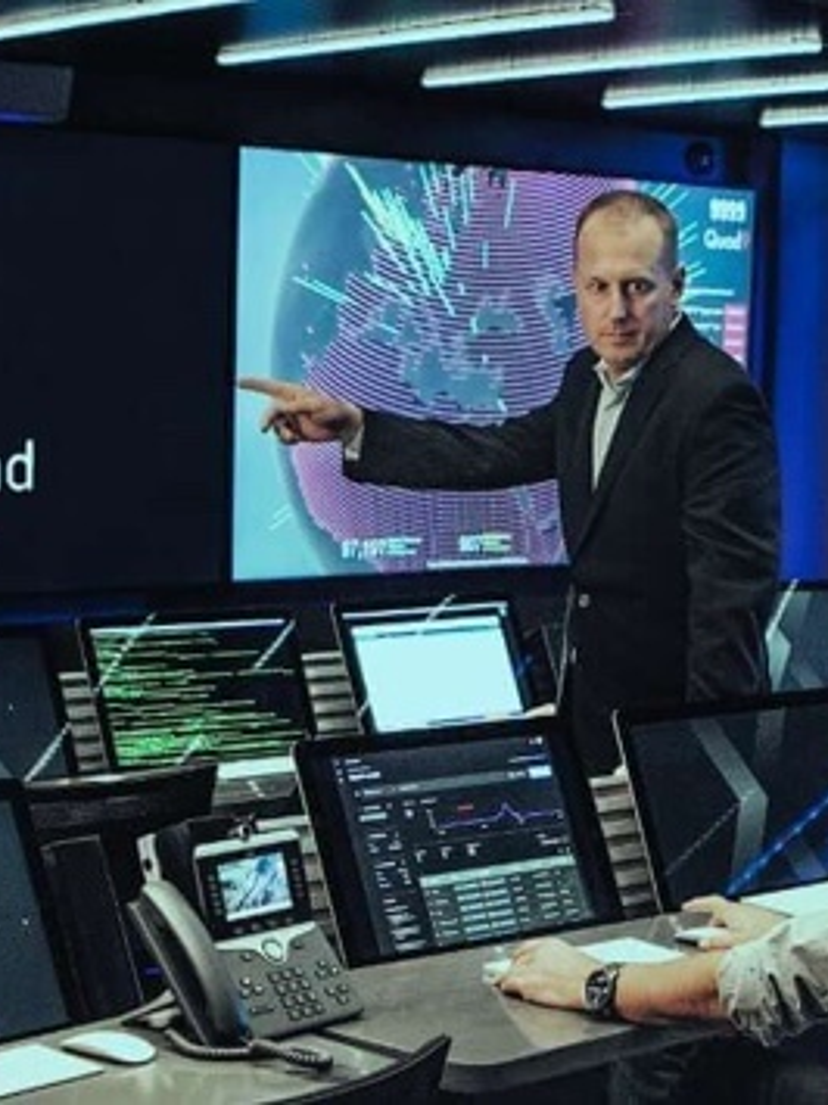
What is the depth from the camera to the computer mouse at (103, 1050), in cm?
305.7
